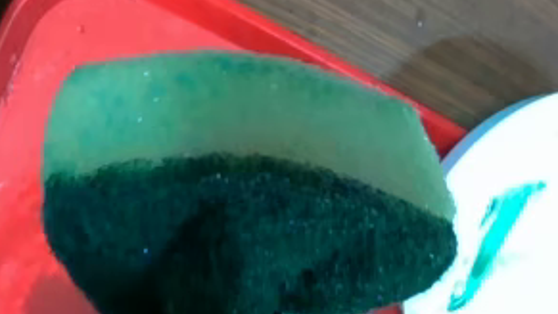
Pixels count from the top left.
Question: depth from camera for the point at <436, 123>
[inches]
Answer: 12.9 inches.

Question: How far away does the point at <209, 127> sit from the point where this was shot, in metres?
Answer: 0.074 metres.

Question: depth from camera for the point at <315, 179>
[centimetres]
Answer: 7.5 centimetres.

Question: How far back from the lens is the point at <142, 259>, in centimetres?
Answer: 8.0 centimetres.

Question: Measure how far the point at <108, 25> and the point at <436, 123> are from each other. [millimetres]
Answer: 173 millimetres.

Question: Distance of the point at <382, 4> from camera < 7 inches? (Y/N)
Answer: N.

